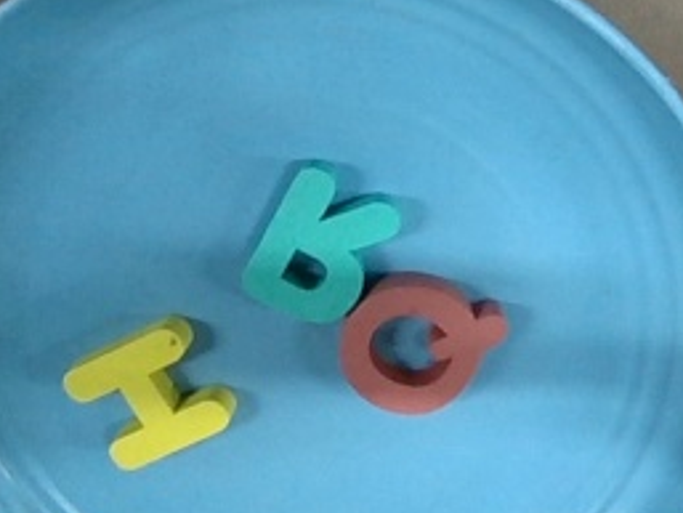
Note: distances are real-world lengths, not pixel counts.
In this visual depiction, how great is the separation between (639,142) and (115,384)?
0.129m

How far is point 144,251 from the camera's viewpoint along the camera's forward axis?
23.8 cm

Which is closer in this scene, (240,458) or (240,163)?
(240,163)

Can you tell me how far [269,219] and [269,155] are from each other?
0.049 ft

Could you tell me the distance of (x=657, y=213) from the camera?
0.719 feet

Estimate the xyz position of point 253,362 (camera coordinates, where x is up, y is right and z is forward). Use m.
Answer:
(-0.025, -0.020, 0.247)

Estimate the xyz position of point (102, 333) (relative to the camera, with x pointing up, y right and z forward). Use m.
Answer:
(-0.018, -0.055, 0.246)

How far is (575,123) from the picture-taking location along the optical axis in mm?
216

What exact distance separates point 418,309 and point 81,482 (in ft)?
0.315

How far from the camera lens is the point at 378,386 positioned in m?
0.236

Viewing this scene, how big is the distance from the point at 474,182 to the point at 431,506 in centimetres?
8.4

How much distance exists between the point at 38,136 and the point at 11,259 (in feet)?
0.101

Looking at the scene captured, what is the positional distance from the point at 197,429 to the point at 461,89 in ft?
0.327

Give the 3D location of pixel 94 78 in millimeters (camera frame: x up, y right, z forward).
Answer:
(38, -52, 220)

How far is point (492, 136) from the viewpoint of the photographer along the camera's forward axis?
8.71 inches

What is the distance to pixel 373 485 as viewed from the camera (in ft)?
0.842

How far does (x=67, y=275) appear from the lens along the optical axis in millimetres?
241

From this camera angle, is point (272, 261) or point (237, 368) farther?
point (237, 368)

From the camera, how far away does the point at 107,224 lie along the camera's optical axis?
0.235m

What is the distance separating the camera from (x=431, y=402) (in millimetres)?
237

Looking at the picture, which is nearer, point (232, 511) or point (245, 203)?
point (245, 203)
